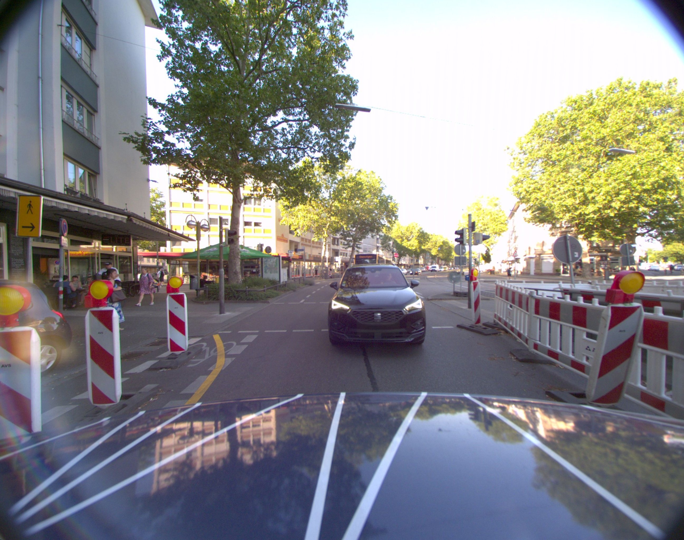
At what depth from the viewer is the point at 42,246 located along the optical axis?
9199mm

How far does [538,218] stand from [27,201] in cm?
3805

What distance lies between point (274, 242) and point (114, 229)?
848 inches

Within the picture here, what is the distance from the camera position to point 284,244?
3546 centimetres

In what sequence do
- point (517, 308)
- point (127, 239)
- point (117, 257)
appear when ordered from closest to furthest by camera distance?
point (517, 308), point (127, 239), point (117, 257)

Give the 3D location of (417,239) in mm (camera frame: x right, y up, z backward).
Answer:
(23774, 10527, -76526)

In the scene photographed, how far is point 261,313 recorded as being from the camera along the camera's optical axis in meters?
9.07

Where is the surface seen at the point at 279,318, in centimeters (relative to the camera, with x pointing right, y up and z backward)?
(-215, -157, -815)

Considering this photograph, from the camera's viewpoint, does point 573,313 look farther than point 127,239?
No

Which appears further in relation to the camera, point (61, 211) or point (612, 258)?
point (612, 258)

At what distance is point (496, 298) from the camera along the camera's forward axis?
5.55m

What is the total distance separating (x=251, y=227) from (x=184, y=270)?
574 inches

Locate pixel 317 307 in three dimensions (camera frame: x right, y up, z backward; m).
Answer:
(-1.11, -1.48, -10.32)

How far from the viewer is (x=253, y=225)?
32.0 meters

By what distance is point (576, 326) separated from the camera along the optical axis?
9.60ft

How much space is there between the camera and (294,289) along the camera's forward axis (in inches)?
626

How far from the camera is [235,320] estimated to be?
7870 millimetres

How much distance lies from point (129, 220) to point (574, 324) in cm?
1317

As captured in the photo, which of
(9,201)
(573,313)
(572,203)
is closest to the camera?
(573,313)

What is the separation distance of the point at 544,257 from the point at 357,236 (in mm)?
32548

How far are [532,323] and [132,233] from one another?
17.4 m

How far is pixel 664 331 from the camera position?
2.10 meters

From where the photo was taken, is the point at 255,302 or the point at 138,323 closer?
the point at 138,323
